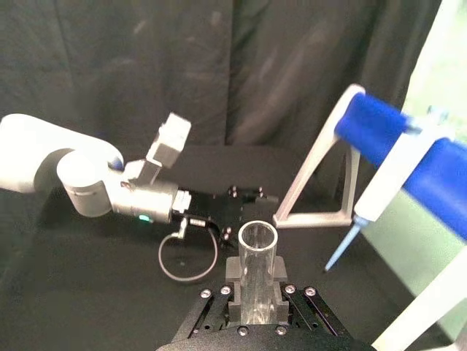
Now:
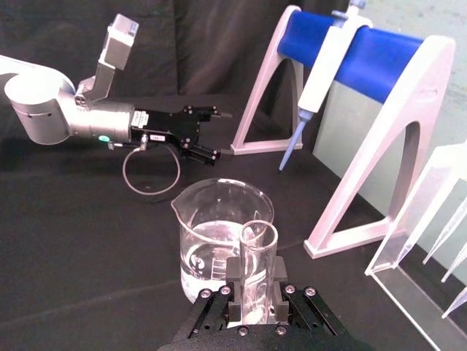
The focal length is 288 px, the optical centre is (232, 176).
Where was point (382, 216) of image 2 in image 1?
[448, 335]
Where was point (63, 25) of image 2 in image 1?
[123, 79]
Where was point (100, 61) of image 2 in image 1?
[148, 158]
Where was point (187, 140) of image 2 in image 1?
[228, 229]
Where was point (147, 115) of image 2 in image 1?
[190, 197]
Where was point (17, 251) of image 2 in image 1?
[45, 334]
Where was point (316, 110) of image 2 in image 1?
[376, 219]
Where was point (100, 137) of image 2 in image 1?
[140, 216]
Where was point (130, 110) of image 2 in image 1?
[173, 192]
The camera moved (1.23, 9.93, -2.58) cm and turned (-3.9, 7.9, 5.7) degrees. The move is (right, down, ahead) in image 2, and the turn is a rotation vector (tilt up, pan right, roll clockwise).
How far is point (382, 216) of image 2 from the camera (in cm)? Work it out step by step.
Match in image 1: (448, 335)
Lens distortion: small
Without the rotation = (448, 335) rotated by (3.9, -7.9, -5.7) degrees = (398, 280)
Shift in y = 280 − 216 = 64 px
Pixels from centre = 280 − 176 = 104 px
Depth = (focal length × move down − pixels from centre × move ahead) ÷ shift = (288 × 9.93 − 104 × (-2.58)) ÷ 64 = (2859.84 − (-268.32)) ÷ 64 = 3128.16 ÷ 64 = 48.9 cm
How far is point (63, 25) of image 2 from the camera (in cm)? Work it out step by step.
Match in image 1: (123, 79)
Lens distortion: small
Without the rotation = (123, 79) rotated by (3.9, -7.9, -5.7) degrees = (60, 64)
Shift in y = 64 − 25 = 39 px
Pixels from centre = 64 − 176 = -112 px
Depth = (focal length × move down − pixels from centre × move ahead) ÷ shift = (288 × 9.93 − (-112) × (-2.58)) ÷ 39 = (2859.84 − 288.96) ÷ 39 = 2570.88 ÷ 39 = 65.9 cm
